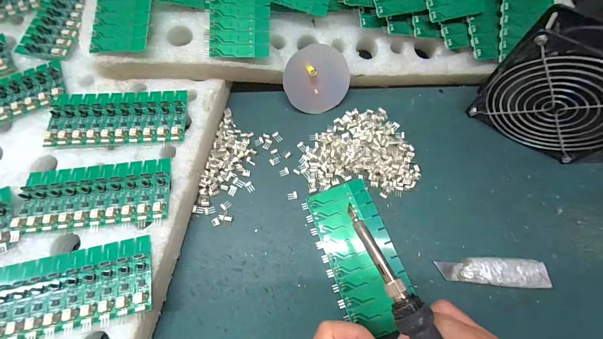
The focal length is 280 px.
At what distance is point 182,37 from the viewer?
0.301m

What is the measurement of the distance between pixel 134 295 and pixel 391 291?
0.205 metres

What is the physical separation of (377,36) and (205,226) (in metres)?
0.287

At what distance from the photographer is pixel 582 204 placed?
29.1cm

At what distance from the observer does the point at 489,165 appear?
30.6 cm

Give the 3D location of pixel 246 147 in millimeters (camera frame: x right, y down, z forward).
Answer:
(-63, -25, 319)

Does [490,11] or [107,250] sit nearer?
[107,250]

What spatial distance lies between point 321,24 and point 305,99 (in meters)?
0.087

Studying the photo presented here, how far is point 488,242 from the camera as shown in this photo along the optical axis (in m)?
0.280

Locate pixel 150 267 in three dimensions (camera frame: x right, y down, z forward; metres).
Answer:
(-0.131, 0.085, 0.243)

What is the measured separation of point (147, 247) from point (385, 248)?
0.219m

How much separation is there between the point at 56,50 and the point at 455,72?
46.3cm

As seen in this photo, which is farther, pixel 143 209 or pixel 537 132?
pixel 537 132

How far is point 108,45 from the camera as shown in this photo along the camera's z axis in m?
0.285

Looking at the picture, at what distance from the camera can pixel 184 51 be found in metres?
0.295

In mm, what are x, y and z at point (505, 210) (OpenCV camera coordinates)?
(213, 43, 292)

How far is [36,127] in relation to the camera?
0.297m

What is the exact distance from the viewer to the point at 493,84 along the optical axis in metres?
0.284

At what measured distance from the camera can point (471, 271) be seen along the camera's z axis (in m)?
0.265

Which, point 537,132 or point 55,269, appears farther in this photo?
point 537,132

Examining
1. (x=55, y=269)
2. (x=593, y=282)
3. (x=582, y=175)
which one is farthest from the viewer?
(x=582, y=175)

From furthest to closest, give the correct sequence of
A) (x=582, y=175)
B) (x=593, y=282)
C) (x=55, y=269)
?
(x=582, y=175)
(x=593, y=282)
(x=55, y=269)

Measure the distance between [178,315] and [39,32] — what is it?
0.364m
